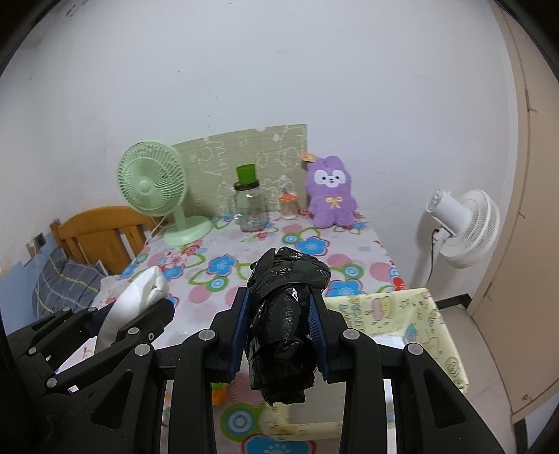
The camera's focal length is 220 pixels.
Measured from the camera, is pixel (332, 195) farther than pixel (135, 253)? (yes/no) Answer: No.
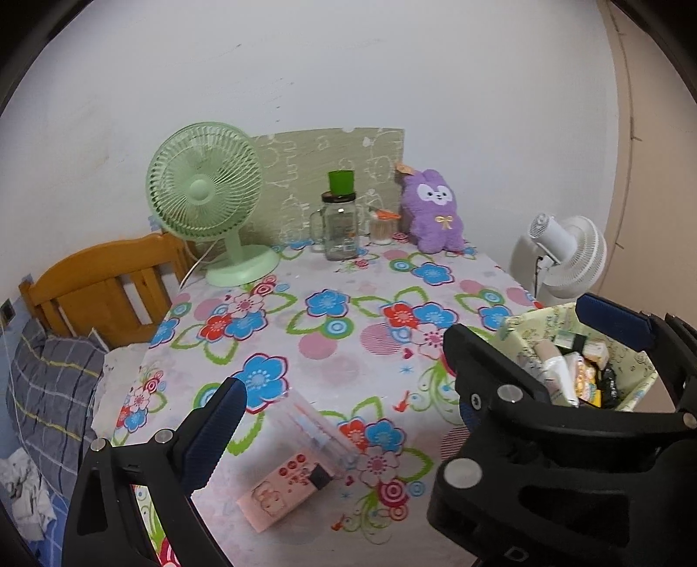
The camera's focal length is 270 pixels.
Measured from the camera, is pixel (159, 199) farther than pixel (176, 415)? (yes/no) Answer: Yes.
